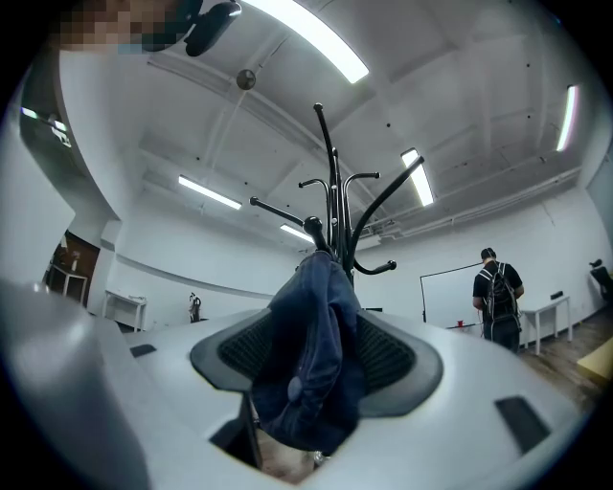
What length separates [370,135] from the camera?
1.85 m

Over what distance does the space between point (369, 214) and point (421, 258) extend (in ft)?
11.32

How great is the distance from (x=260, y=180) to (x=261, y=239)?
1.82m

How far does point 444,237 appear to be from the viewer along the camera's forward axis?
2.42 metres

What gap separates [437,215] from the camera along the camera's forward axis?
8.087 feet

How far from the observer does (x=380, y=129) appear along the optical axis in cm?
173.8

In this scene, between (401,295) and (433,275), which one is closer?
(433,275)

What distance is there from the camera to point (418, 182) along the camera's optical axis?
1615mm

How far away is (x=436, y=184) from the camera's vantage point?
236.6 centimetres

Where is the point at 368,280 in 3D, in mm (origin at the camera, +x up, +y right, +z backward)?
(-1032, 1554, -3632)

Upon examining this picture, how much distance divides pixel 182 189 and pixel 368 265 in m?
4.91

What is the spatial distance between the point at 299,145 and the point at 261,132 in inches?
24.92

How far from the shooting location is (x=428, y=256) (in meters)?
2.62

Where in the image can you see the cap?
(314, 364)

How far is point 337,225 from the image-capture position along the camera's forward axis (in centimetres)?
27.2

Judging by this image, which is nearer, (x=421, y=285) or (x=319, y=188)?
(x=421, y=285)

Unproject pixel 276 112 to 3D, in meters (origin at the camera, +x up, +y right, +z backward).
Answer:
(1.774, -0.458, -1.557)
